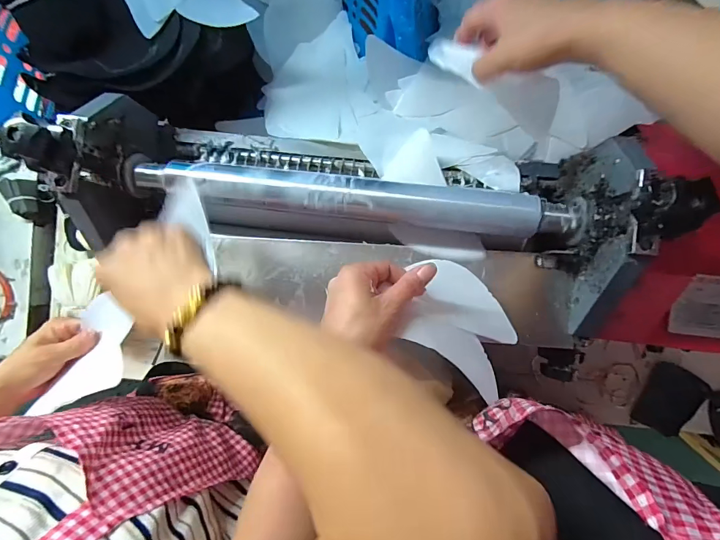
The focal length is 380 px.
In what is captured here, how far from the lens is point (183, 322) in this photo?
0.224 meters

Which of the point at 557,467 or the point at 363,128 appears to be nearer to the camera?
the point at 557,467

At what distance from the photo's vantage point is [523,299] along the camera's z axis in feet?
1.958

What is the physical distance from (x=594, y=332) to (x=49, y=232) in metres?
0.845

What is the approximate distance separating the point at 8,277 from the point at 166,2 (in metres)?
0.523

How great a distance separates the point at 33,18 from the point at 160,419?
1.661 feet

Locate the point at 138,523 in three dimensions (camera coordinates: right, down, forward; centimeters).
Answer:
(-15.7, 17.9, 26.7)

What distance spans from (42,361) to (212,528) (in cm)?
24.9

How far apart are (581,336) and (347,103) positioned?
1.438ft

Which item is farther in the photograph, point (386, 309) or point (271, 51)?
point (271, 51)

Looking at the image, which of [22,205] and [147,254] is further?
[22,205]

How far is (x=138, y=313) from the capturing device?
0.259 meters

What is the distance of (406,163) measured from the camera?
0.427 metres

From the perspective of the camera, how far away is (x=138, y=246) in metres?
0.271

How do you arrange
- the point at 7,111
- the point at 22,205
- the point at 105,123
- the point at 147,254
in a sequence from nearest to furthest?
the point at 147,254 < the point at 105,123 < the point at 7,111 < the point at 22,205

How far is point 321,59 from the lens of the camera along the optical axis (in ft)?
1.952

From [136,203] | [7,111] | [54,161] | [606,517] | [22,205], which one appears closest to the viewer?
[606,517]

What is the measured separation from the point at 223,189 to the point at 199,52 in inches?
9.37

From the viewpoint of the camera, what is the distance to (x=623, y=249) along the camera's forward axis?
12.68 inches

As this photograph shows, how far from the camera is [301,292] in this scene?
423 mm

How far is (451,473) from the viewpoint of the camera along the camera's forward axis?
0.144m

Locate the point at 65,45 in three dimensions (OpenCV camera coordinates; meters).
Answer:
(-0.385, -0.294, 0.500)

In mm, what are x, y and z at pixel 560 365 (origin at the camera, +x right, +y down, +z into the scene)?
(226, 108, 427)
